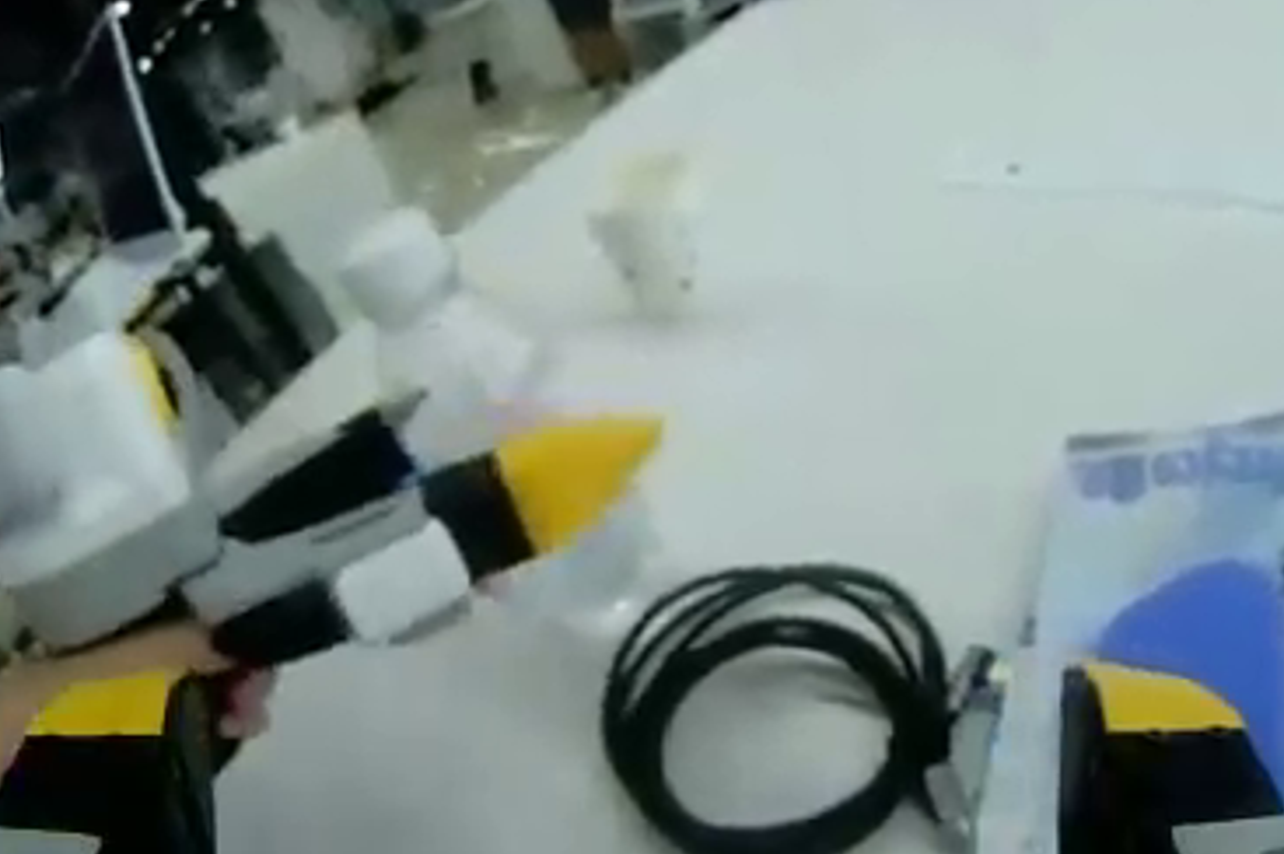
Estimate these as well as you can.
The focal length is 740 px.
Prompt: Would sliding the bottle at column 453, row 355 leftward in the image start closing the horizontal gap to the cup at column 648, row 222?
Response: No

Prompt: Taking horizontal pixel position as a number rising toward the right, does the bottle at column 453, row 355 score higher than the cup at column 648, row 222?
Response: No

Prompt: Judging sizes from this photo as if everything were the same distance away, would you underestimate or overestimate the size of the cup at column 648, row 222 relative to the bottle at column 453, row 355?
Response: Underestimate

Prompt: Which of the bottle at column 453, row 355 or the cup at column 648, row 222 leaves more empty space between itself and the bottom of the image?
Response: The cup

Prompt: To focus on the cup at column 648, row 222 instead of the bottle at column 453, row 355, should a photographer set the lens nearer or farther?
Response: Farther

